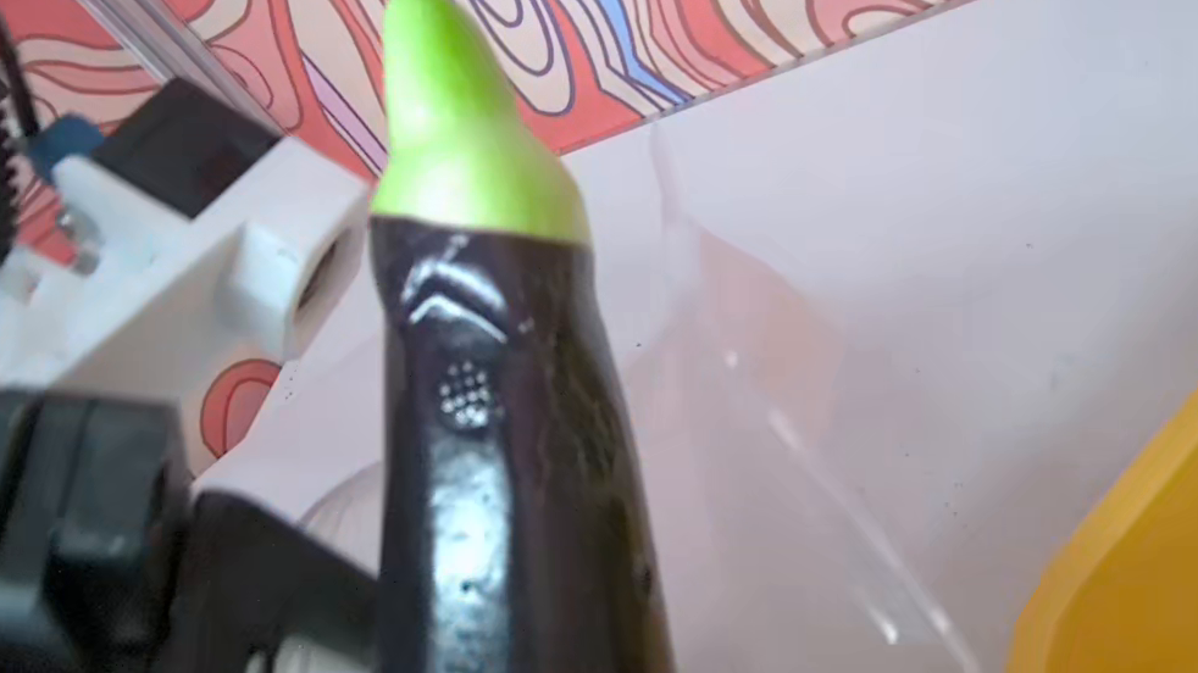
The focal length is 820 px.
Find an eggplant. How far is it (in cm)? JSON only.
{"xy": [516, 562], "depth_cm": 8.8}
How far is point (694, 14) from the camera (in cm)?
52.5
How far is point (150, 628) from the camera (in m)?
0.11
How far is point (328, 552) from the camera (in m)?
0.13
